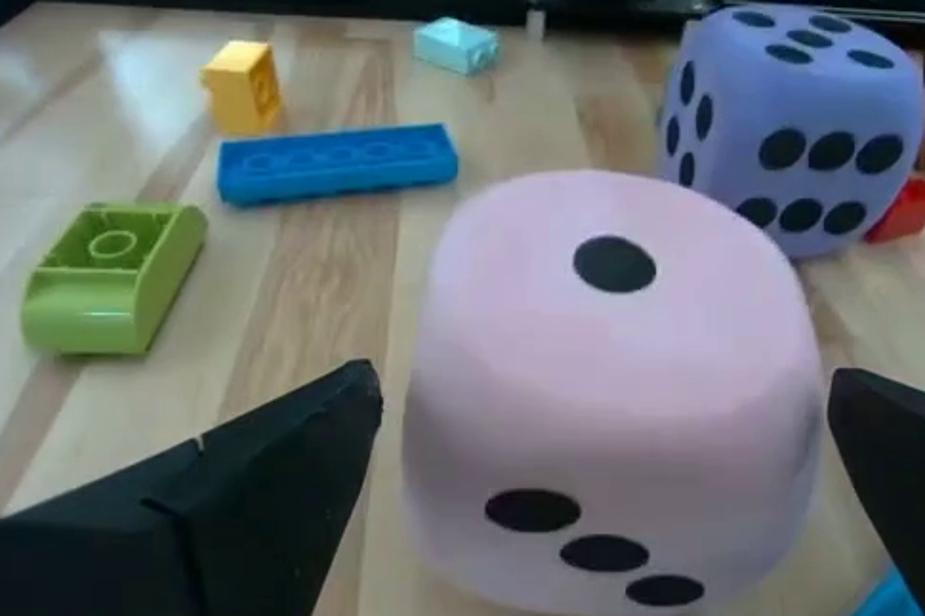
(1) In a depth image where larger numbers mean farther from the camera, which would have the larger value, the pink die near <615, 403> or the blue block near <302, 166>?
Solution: the blue block
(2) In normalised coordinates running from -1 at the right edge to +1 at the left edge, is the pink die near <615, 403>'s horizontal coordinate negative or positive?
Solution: negative
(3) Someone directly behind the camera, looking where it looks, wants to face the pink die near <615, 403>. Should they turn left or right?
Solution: right
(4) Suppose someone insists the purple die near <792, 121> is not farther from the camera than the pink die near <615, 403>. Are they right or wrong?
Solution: wrong
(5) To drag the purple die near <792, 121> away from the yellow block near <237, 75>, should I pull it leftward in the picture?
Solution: no
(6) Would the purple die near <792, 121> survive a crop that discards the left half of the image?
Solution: yes
